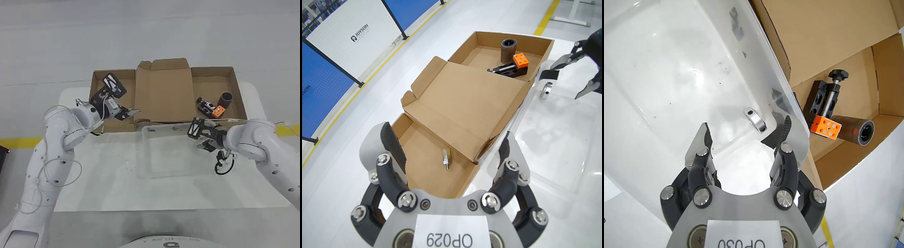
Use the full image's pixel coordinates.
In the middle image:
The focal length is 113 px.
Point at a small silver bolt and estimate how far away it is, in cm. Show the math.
Location: (446, 158)
Edges: (446, 148), (447, 169)
Apparent size = √((447 - 446)² + (169 - 148)²) = 21 px
Real size ≈ 6.1 cm
Depth = focal length × real size / apparent size = 113 × 6.1 / 21 = 32.8 cm
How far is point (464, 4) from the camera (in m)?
2.314
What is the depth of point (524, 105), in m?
0.340
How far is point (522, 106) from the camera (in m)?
0.339
